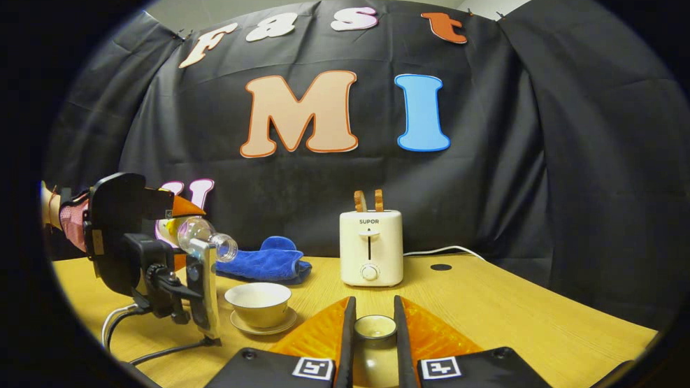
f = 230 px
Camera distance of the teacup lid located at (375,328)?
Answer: 108 mm
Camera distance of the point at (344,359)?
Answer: 65 mm
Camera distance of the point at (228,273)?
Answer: 445 mm
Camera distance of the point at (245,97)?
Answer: 696 mm
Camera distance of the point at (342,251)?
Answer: 441 mm
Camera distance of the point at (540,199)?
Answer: 480 mm
